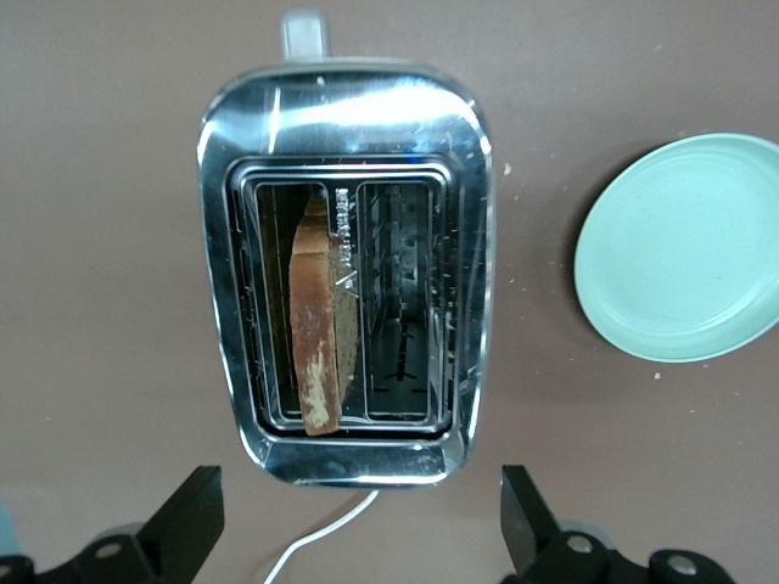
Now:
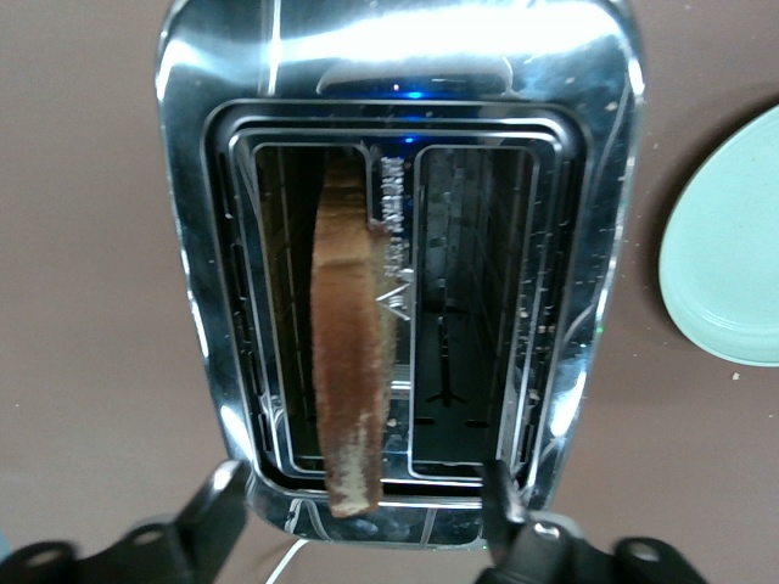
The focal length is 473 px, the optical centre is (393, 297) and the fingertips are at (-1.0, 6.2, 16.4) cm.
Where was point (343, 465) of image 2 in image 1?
[309, 380]
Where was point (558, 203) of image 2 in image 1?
[448, 217]
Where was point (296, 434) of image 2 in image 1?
[284, 398]
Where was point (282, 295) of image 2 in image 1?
[275, 290]
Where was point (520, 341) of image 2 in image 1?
[434, 311]
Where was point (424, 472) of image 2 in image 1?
[377, 419]
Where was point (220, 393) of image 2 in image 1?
[229, 357]
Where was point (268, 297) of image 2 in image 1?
[264, 286]
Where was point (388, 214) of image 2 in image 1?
[341, 225]
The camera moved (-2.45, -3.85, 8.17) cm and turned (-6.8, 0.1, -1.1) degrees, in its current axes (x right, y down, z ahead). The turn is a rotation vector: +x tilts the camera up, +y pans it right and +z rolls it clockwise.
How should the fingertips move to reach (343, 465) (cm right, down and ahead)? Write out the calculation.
In image 1: (309, 380)
Lens distortion: small
Without the rotation = (309, 380) rotated by (6.8, -0.1, 1.1) degrees = (308, 321)
Parallax in y = 321 − 465 = -144 px
Pixels from centre = 321 − 297 = 24 px
Depth = (focal length × move down − pixels from centre × move ahead) ÷ parallax = (473 × (-3.85) − 24 × 8.17) ÷ (-144) = (-1821.05 − 196.08) ÷ (-144) = -2017.13 ÷ (-144) = 14.0 cm
Right of the camera = (x − centre x) × depth ÷ focal length = (343 − 393) × 14.0 ÷ 473 = -1.5 cm
Down from the camera = (y − centre y) × depth ÷ focal length = (465 − 297) × 14.0 ÷ 473 = 5.0 cm
Offset = (right, down, depth) − fingertips = (-1.5, 5.0, 14.0) − (-1.0, 6.2, 16.4) = (-0.5, -1.2, -2.4) cm
Would the fingertips close on that exact spot? maybe
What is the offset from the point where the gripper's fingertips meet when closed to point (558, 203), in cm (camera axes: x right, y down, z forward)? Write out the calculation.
In image 1: (448, 217)
Lens distortion: small
Without the rotation = (448, 217) rotated by (6.8, -0.1, 1.1) degrees = (451, 159)
Parallax in x = 451 − 558 = -107 px
Pixels from centre = 451 − 393 = 58 px
Depth = (focal length × move right − pixels from centre × move ahead) ÷ parallax = (473 × (-2.45) − 58 × 8.17) ÷ (-107) = (-1158.85 − 473.86) ÷ (-107) = -1632.71 ÷ (-107) = 15.3 cm
Right of the camera = (x − centre x) × depth ÷ focal length = (558 − 393) × 15.3 ÷ 473 = 5.3 cm
Down from the camera = (y − centre y) × depth ÷ focal length = (203 − 297) × 15.3 ÷ 473 = -3.0 cm
Offset = (right, down, depth) − fingertips = (5.3, -3.0, 15.3) − (-1.0, 6.2, 16.4) = (6.3, -9.2, -1.1) cm
Would the fingertips close on that exact spot? no
